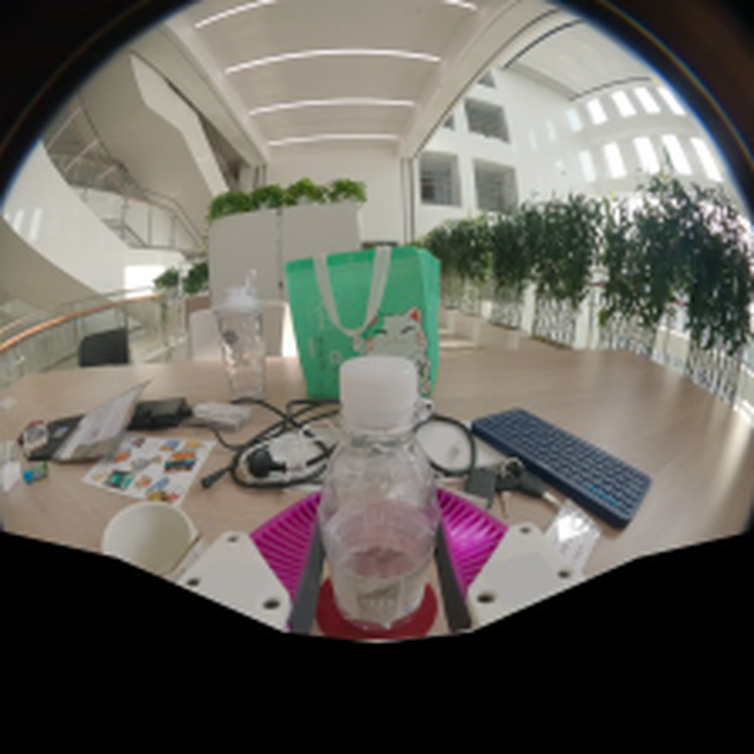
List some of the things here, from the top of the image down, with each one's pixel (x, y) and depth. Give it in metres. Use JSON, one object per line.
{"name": "green plant", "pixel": [341, 190], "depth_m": 2.491}
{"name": "green plant", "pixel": [304, 190], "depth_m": 2.436}
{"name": "green plant", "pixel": [267, 196], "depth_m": 2.398}
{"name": "green plant", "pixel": [227, 203], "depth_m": 2.290}
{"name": "green plant", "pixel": [563, 233], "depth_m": 2.033}
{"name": "green plant", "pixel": [469, 237], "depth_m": 3.600}
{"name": "green plant", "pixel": [513, 257], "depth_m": 2.846}
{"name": "green plant", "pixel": [196, 281], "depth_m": 2.593}
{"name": "green plant", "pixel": [166, 281], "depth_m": 2.457}
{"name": "green tote bag", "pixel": [385, 297], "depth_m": 0.448}
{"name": "sticker sheet", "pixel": [143, 469], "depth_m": 0.280}
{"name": "keys", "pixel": [513, 476], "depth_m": 0.288}
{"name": "blue keyboard", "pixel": [594, 479], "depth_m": 0.250}

